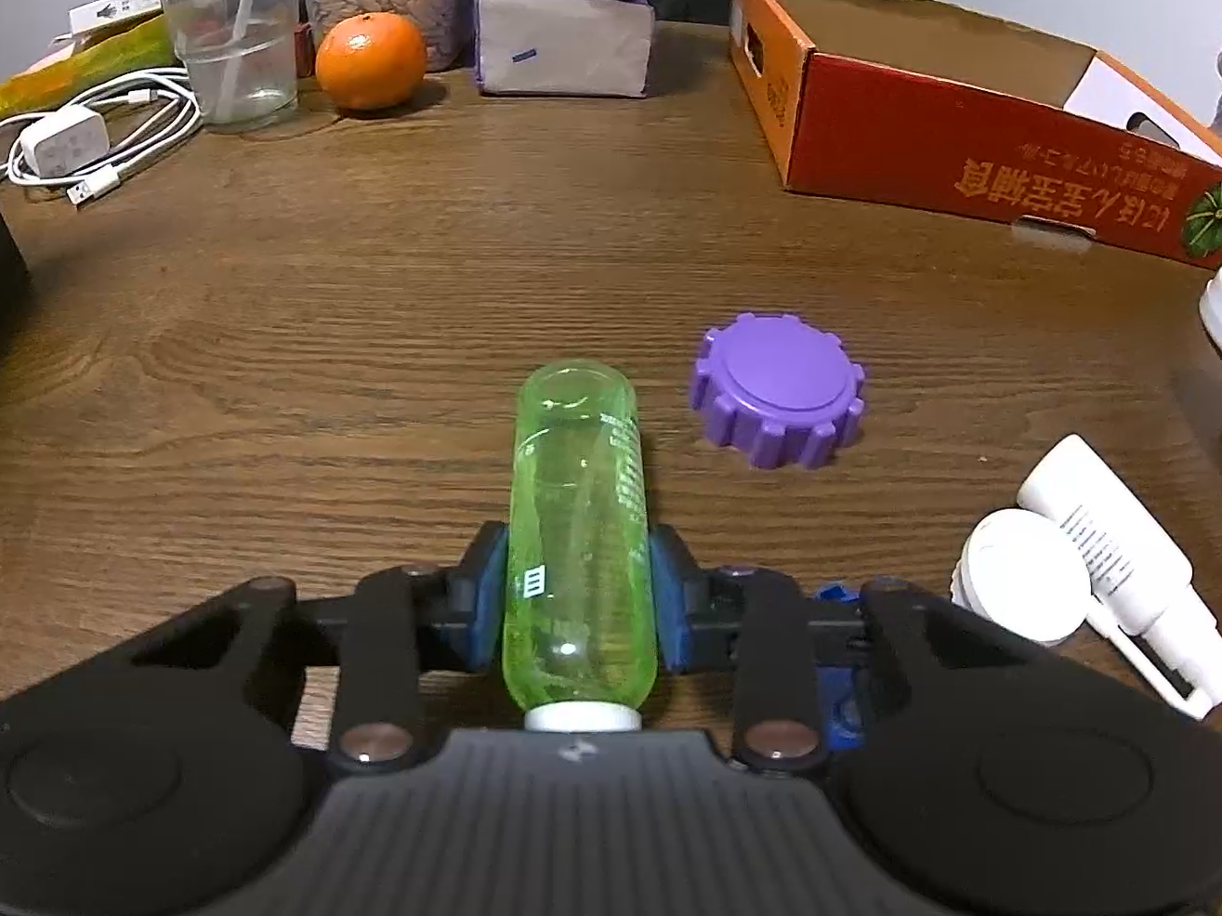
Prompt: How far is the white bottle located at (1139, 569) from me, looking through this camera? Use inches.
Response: 5.5

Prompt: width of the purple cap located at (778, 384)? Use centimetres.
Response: 5.1

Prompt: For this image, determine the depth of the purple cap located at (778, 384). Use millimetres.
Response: 195

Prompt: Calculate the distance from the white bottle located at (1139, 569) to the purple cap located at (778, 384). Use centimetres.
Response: 12.3

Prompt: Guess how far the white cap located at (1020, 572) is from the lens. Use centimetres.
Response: 15.0

